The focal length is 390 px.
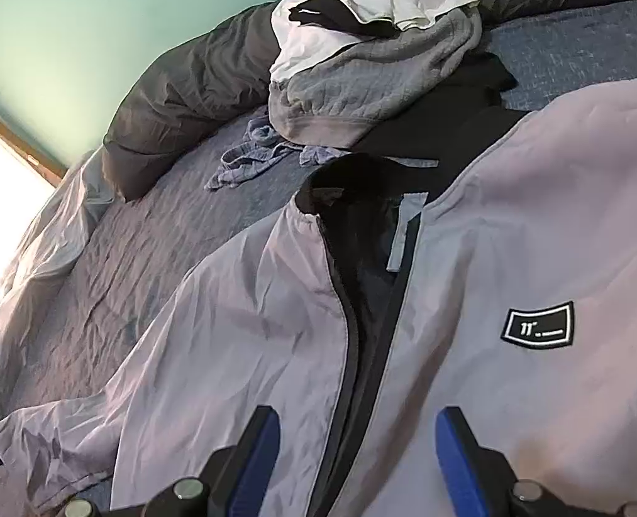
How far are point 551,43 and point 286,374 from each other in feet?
1.594

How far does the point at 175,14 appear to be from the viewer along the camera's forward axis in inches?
35.54

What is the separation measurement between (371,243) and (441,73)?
0.264 meters

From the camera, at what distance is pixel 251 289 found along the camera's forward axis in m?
0.300

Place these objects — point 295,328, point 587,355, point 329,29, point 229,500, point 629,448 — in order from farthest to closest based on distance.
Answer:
point 329,29 > point 295,328 > point 587,355 > point 629,448 > point 229,500

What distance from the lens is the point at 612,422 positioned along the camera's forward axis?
0.363ft

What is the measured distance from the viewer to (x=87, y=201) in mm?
1065

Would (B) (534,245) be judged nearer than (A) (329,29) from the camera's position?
Yes

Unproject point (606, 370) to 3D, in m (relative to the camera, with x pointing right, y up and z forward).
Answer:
(0.125, -0.045, 0.129)

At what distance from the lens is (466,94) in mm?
363

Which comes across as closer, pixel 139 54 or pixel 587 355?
pixel 587 355

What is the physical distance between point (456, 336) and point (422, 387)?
35 mm

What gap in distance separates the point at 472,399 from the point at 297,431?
0.111m

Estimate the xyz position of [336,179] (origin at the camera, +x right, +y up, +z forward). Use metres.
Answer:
(0.014, 0.066, 0.322)

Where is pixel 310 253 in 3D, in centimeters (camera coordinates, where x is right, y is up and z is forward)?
(-0.5, 0.4, 26.6)

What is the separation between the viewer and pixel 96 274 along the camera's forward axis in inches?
31.12

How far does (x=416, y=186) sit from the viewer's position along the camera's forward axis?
315mm

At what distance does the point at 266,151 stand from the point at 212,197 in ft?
0.353

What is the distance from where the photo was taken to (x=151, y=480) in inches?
10.36

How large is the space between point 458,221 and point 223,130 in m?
0.647

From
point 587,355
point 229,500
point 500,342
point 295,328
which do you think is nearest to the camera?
point 229,500

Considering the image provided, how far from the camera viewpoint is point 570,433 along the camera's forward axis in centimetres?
12.5

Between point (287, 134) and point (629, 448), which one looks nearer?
point (629, 448)
